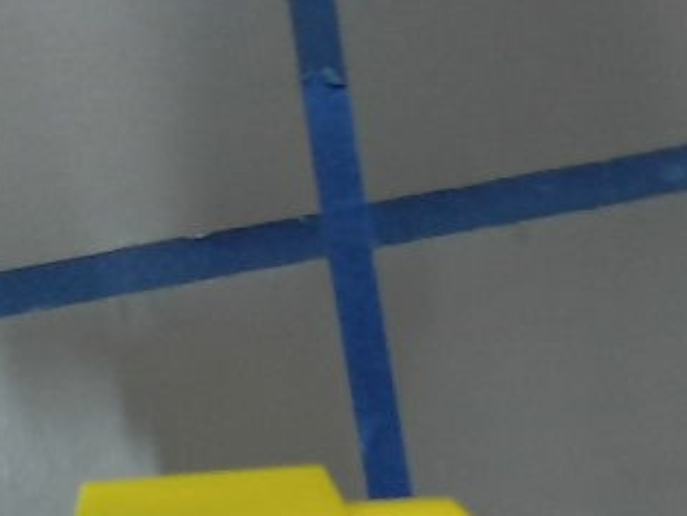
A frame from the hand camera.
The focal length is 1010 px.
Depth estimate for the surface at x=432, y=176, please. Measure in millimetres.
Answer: Roughly 222 mm from the viewpoint.
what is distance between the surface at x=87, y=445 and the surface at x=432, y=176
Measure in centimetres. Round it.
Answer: Roughly 10 cm.
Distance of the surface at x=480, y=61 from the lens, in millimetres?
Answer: Somewhere near 220 mm.
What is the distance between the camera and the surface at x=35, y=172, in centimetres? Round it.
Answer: The surface at x=35, y=172 sits about 21 cm away.
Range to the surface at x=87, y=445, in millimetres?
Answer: 220 mm, roughly.
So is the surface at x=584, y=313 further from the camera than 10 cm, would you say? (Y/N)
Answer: Y
